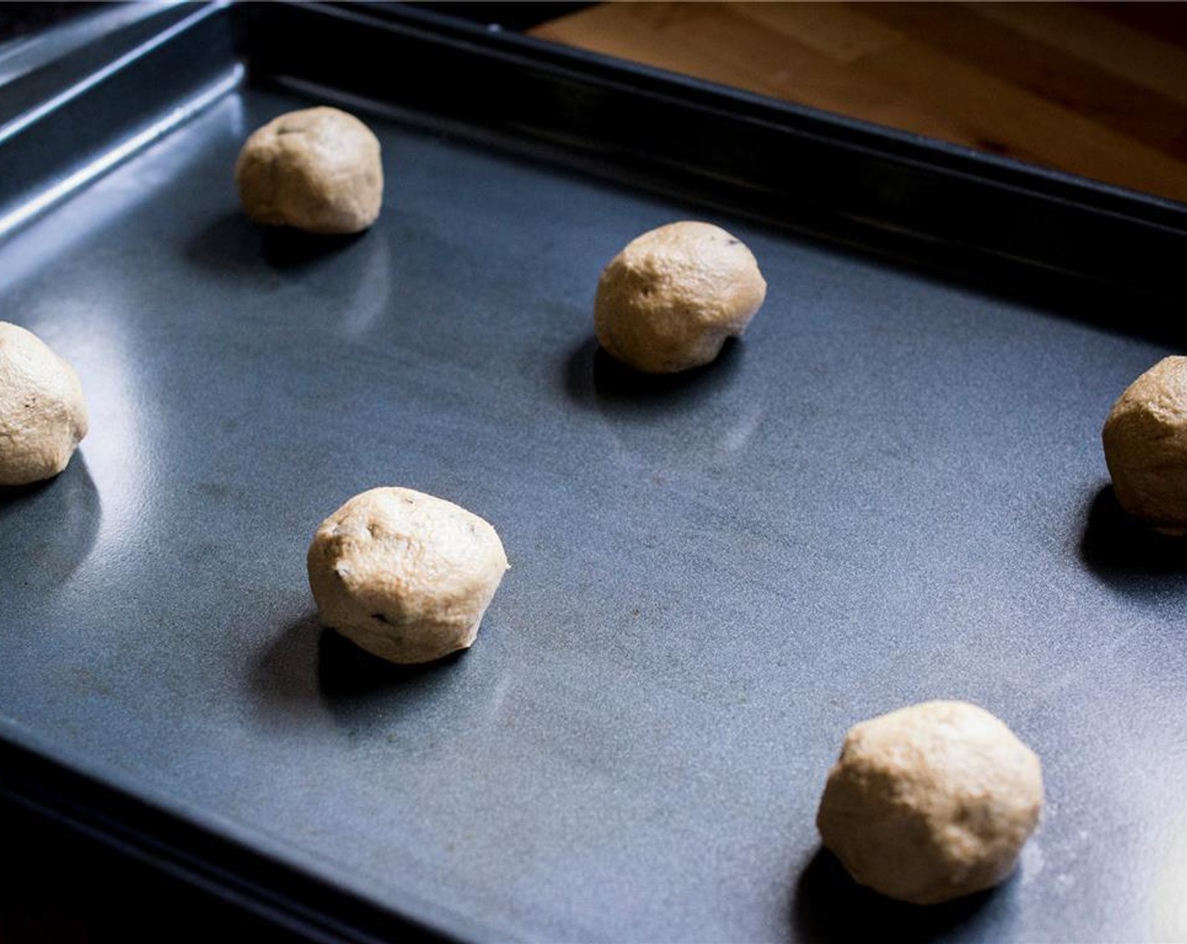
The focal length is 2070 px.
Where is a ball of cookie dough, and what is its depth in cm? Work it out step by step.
Pixel: (931, 801)
Endpoints: (822, 835), (1040, 769)
Apparent span = √((1040 − 822)² + (835 − 769)²) = 228 px
Real span ≈ 4.1 cm
Distance = focal length × real span ÷ apparent span = 2070 × 4.1 ÷ 228 = 37.2 cm
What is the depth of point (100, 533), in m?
0.451
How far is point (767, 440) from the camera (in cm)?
47.8
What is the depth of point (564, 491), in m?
0.464
